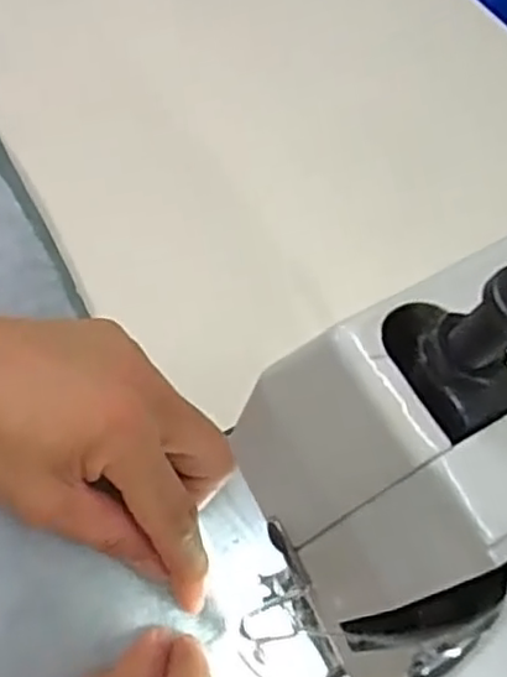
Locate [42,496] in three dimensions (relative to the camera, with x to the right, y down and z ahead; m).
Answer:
(-0.078, 0.056, 0.268)

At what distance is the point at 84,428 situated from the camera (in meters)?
0.26

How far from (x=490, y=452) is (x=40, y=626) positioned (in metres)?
0.22

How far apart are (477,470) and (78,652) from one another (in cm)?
21.3

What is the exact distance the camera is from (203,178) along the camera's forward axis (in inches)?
22.16

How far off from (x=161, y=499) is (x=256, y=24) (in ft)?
1.31

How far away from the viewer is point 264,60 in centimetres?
53.9

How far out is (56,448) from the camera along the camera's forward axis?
260mm

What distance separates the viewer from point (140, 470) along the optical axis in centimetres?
26.5

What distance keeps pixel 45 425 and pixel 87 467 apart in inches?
0.82

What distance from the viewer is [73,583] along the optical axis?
0.962 feet

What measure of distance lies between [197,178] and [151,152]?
0.139ft

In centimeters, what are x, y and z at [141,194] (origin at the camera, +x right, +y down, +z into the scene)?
(-9.1, -11.7, 56.3)

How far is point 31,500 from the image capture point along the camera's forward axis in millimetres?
269

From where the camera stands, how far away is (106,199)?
0.56 meters

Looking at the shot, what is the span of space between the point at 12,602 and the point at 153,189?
0.35 metres

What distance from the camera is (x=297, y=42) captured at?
53.3cm

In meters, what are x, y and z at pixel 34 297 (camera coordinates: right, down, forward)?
(-0.104, -0.019, 0.330)
